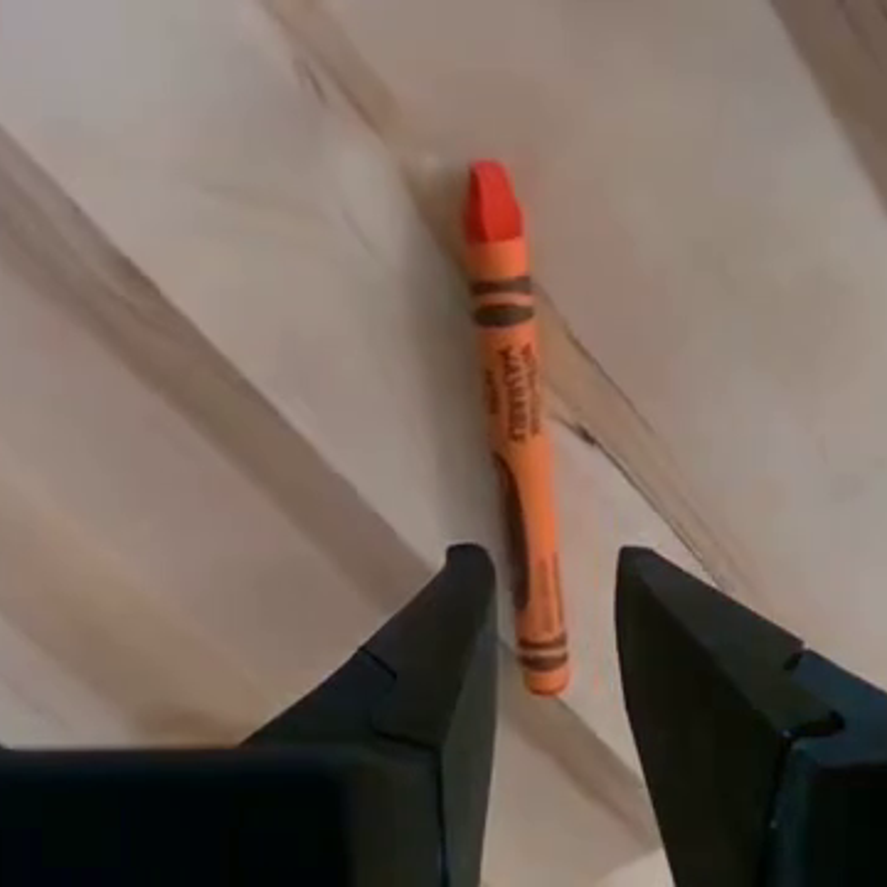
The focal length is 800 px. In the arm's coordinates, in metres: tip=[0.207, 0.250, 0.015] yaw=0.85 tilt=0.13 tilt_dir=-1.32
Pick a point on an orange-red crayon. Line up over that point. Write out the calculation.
Orange-red crayon: at (494, 220)
Where the gripper would land: (567, 507)
Offset right in the picture ≈ -0.011 m
Offset up in the picture ≈ 0.045 m
Picture right, in the arm's axes = (cos(yaw), sin(yaw)) = (cos(0.85), sin(0.85)) = (0.660, 0.751)
Picture up, in the arm's axes = (-sin(yaw), cos(yaw)) = (-0.751, 0.660)
Move = offset right · picture right + offset up · picture up = -0.011 · (0.660, 0.751) + 0.045 · (-0.751, 0.660) = (-0.041, 0.021) m
Target = tip + move = (0.207, 0.250) + (-0.041, 0.021) = (0.166, 0.271) m
Length of the move = √((-0.041)² + 0.021²) = 0.046 m
Lined up to begin with (within 0.02 m)? 0.046 ≥ 0.02, so no
